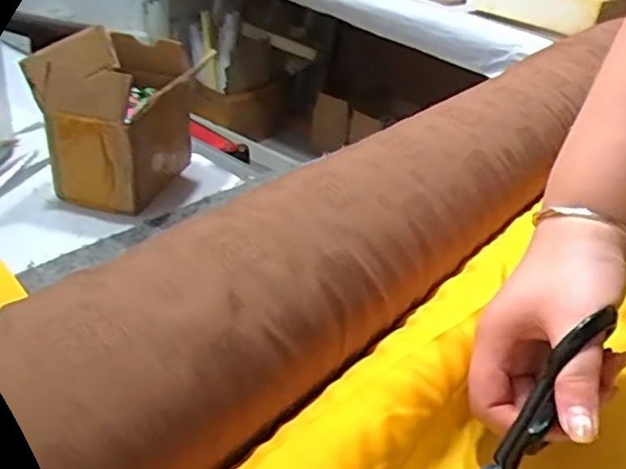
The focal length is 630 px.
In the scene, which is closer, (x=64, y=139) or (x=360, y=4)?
(x=64, y=139)

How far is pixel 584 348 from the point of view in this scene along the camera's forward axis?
0.31 m

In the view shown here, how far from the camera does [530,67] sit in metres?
0.67

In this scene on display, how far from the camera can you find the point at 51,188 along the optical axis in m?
0.58

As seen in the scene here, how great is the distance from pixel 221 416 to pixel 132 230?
0.29 m

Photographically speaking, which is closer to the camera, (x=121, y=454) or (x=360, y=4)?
(x=121, y=454)

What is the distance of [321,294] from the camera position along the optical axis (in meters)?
0.34

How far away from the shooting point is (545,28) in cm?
140.3

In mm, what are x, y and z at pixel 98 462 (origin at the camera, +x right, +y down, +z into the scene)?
(-86, 92, 252)

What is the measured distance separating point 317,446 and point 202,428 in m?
0.06

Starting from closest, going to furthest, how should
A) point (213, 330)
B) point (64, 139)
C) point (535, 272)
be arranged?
1. point (213, 330)
2. point (535, 272)
3. point (64, 139)

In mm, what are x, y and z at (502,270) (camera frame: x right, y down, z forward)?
(135, 26, 446)

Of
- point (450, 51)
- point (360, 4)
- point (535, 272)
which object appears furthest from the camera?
point (360, 4)

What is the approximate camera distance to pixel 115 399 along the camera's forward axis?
0.26 metres

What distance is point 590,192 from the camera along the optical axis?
0.35 metres

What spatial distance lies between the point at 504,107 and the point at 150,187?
339 millimetres

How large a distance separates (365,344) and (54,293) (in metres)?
0.18

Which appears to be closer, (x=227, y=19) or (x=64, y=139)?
(x=64, y=139)

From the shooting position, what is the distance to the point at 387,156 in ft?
1.46

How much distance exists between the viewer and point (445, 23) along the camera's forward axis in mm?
1457

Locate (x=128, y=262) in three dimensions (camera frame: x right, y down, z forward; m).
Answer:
(-0.094, 0.014, 0.319)

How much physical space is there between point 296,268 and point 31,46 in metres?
0.84

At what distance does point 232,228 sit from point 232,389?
95 mm
